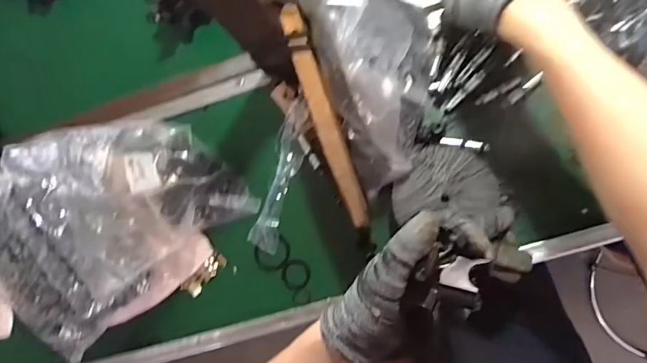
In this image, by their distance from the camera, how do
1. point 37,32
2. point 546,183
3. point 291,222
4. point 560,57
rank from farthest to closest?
1. point 37,32
2. point 291,222
3. point 546,183
4. point 560,57

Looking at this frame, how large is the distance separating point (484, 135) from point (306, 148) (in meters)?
0.18

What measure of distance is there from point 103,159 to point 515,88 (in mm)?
408

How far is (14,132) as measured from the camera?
1.806ft

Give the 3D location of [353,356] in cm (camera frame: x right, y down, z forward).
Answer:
(2.2, 12.9, 31.4)

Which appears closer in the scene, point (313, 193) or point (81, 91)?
point (313, 193)

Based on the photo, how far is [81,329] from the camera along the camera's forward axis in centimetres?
44.1

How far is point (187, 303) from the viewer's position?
477 millimetres

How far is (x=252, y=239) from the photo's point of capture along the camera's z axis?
0.46 m

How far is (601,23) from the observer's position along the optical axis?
1.358 feet

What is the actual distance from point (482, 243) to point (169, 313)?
0.33 m

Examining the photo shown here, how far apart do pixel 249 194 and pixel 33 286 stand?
0.22 m

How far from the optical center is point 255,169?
478mm

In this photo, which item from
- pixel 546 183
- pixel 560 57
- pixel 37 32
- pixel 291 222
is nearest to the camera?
pixel 560 57

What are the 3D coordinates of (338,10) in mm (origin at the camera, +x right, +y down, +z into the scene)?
(14, -143, 374)

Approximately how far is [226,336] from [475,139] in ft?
1.06

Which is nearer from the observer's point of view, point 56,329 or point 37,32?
point 56,329

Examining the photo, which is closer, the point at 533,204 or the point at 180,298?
the point at 533,204

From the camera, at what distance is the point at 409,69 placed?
42.5 centimetres

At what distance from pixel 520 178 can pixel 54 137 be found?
1.516ft

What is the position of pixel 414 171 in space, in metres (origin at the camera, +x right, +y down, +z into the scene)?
(0.089, -0.010, 0.419)

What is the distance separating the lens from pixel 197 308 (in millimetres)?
485

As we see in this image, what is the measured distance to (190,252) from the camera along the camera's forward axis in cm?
47.0
